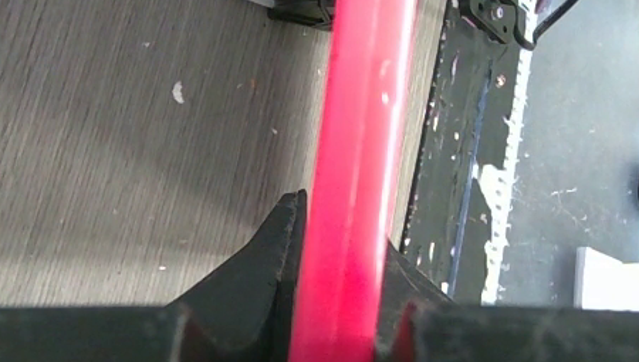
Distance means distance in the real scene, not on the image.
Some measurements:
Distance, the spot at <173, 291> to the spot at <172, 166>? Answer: ~5.9 cm
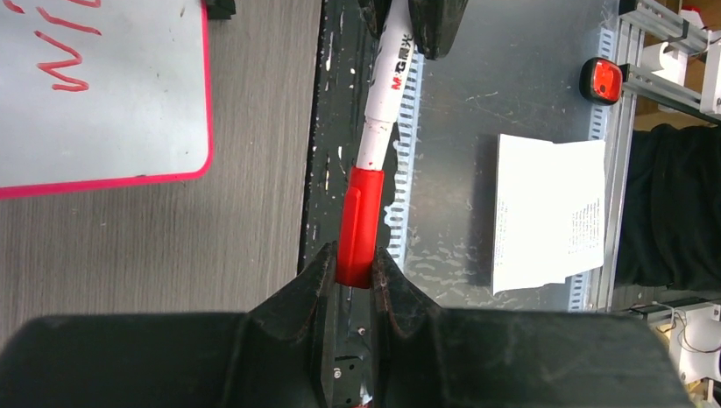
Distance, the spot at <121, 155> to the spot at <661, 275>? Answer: ~104.1 cm
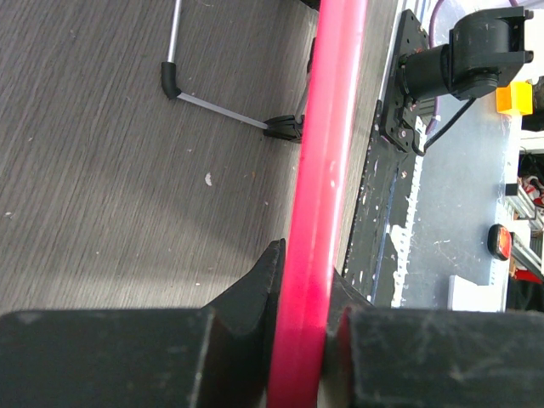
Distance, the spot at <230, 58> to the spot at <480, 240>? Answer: ~61.1 cm
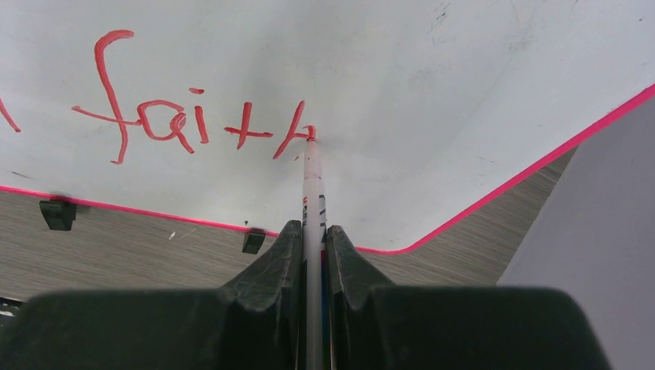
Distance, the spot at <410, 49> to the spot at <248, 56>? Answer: ~6.2 cm
